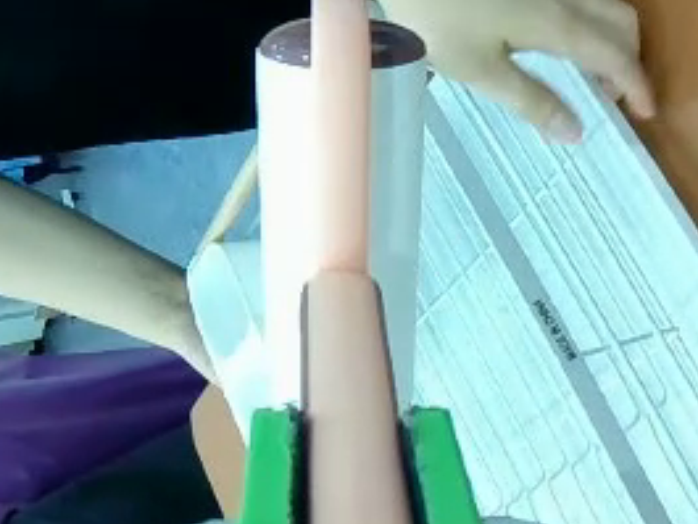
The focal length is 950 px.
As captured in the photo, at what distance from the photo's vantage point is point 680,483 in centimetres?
53.2

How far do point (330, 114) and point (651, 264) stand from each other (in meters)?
0.369

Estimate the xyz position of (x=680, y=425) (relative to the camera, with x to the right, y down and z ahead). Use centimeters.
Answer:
(19.1, 9.6, 52.6)

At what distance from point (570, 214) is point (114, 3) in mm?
303

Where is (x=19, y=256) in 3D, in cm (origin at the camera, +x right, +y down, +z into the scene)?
(-24.1, -0.2, 67.3)

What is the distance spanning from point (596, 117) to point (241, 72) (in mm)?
244

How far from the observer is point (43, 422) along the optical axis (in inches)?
70.41

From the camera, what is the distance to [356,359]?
0.569ft

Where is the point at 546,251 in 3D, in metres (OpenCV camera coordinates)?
(0.125, -0.006, 0.598)

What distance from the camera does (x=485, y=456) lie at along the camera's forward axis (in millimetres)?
678

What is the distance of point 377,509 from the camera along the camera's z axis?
5.43 inches

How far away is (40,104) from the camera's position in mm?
577

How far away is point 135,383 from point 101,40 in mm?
1426

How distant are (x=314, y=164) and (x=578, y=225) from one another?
0.389 meters

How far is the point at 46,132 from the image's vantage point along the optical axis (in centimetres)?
61.7

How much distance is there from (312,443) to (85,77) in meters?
0.471

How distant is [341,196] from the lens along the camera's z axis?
0.679 ft

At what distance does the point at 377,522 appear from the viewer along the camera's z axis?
136mm
